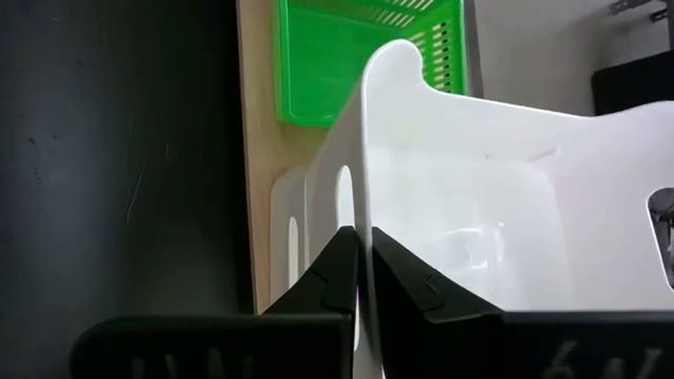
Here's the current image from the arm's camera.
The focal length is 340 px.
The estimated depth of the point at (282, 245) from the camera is 235 millimetres.
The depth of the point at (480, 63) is 1486 millimetres.
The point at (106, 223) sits 236 millimetres from the camera.
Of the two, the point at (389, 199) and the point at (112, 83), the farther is the point at (112, 83).
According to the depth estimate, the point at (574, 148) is 213 millimetres from the camera.
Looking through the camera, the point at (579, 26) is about 1863 millimetres away.
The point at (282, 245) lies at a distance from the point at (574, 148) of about 198 millimetres.
